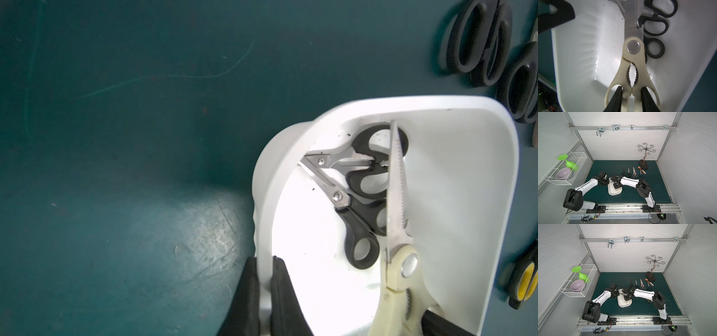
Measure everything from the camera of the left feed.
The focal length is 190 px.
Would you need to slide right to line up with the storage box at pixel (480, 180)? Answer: Yes.
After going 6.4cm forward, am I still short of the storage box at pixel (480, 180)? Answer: No.
